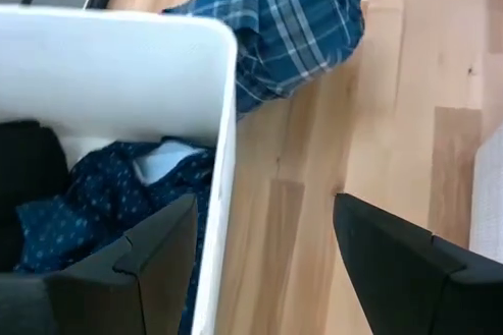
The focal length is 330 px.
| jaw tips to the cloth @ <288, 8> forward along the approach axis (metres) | 0.223 |
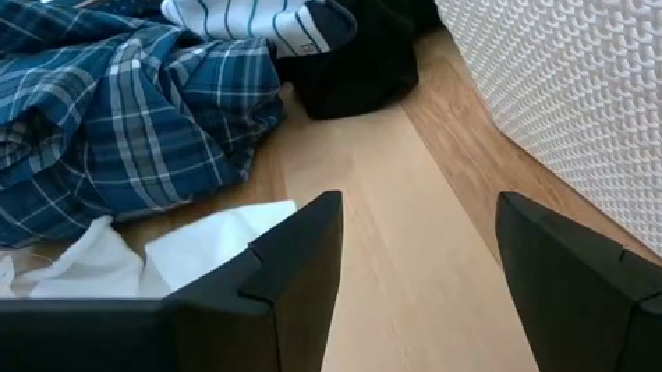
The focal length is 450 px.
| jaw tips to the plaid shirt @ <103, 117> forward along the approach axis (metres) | 0.143 |
